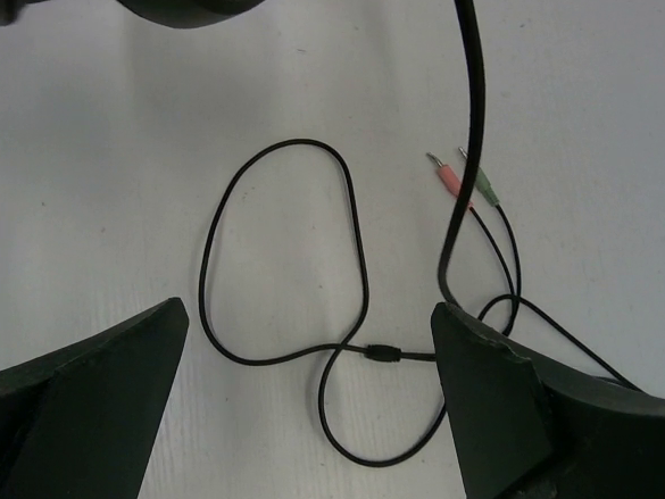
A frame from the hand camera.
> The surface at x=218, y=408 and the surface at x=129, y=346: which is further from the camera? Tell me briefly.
The surface at x=218, y=408 is deeper.
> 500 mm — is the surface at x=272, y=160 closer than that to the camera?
yes
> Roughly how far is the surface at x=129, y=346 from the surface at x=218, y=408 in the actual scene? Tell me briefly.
I'd say 163 mm.
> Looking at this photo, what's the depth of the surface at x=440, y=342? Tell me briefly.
144 mm or so.
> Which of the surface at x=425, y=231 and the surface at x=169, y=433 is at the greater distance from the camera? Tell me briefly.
Farther: the surface at x=425, y=231
